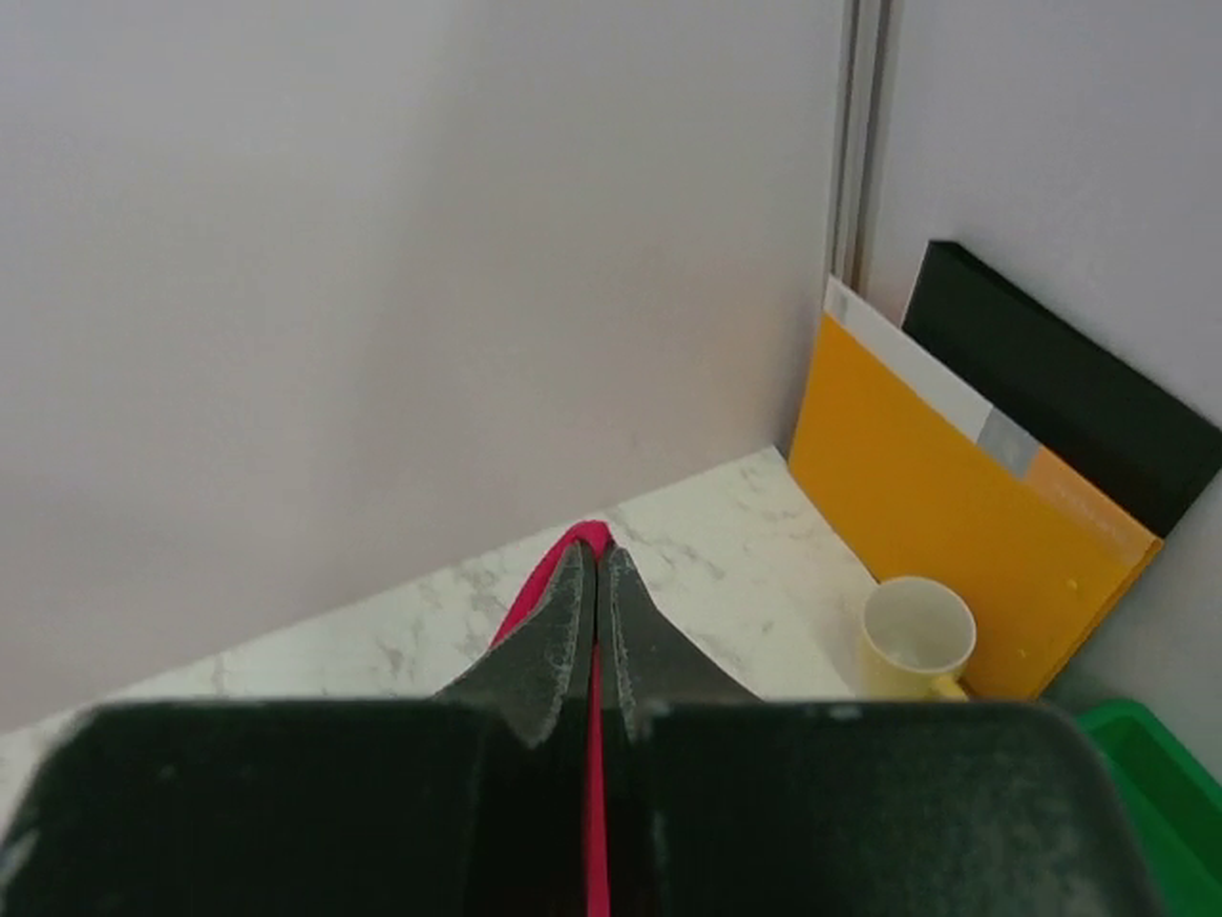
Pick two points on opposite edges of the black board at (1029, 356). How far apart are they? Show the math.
Real size: about 23.4 cm
Endpoints: (921, 270), (1201, 492)
Size in pixels = sqrt((1201 - 921)^2 + (492 - 270)^2) = 357 px
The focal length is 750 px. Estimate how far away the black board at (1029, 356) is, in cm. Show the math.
Depth = focal length * real size / size in pixels = 750 * 23.4 / 357 = 49.2 cm
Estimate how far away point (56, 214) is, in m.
0.45
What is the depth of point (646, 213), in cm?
58.5
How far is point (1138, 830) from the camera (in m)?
0.53
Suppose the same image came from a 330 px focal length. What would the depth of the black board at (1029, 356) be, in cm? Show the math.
Depth = focal length * real size / size in pixels = 330 * 23.4 / 357 = 21.6 cm
